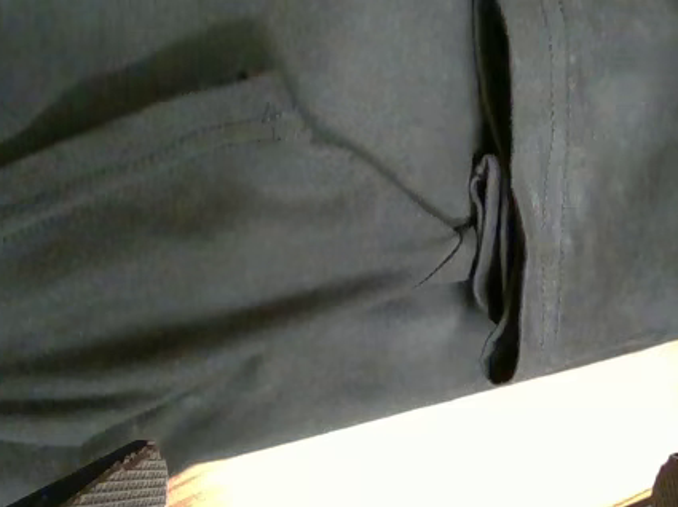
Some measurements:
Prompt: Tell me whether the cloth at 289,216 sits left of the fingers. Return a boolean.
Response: true

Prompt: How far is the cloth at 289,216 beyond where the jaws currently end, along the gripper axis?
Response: 88 millimeters

